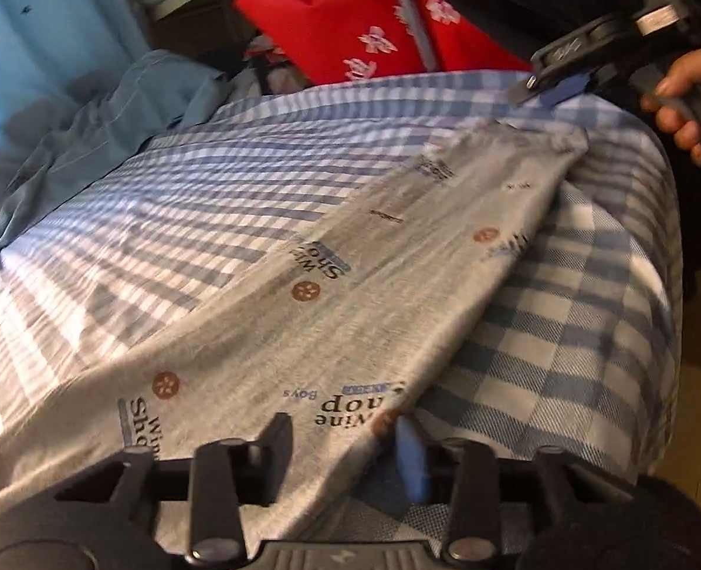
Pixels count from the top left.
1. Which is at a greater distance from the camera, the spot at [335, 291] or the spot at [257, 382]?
As for the spot at [335, 291] and the spot at [257, 382], the farther away is the spot at [335, 291].
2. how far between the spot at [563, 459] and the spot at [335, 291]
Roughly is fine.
The spot at [335, 291] lies at a distance from the spot at [563, 459] of about 19 cm.
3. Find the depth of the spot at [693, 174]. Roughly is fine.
The depth of the spot at [693, 174] is 34 cm.
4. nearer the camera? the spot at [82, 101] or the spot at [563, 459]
Between the spot at [82, 101] and the spot at [563, 459], the one that comes first in depth is the spot at [563, 459].
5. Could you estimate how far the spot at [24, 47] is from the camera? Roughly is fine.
From the viewpoint of this photo, the spot at [24, 47] is 90 cm away.
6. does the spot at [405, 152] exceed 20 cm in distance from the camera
Yes
